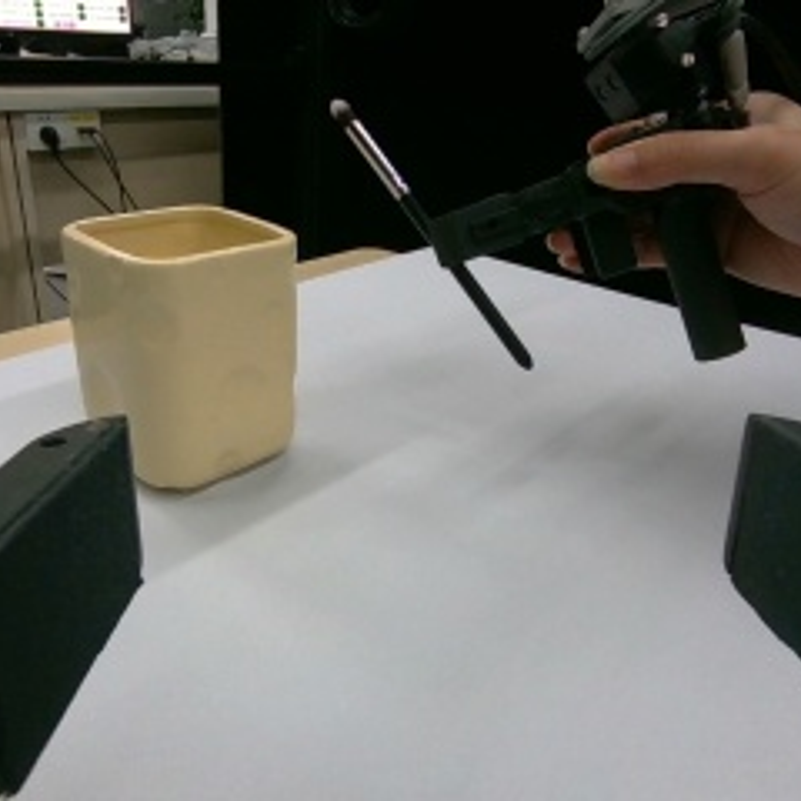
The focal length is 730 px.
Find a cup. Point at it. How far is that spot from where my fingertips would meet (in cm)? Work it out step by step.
Where the fingertips would meet: at (438, 448), depth ≈ 11.4 cm
Cup: at (181, 292), depth ≈ 28.2 cm
Forward = object depth - fingertip depth = 28.2 - 11.4 = 16.8 cm
Right of the fingertips ≈ -8.5 cm
Down from the fingertips ≈ -5.0 cm
Straight-line distance = √(forward² + right² + down²) = √(16.8² + (-8.5)² + (-5.0)²) = 19.5 cm
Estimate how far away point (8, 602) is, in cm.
6.9
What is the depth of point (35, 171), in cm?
158.0
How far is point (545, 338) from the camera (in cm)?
53.8
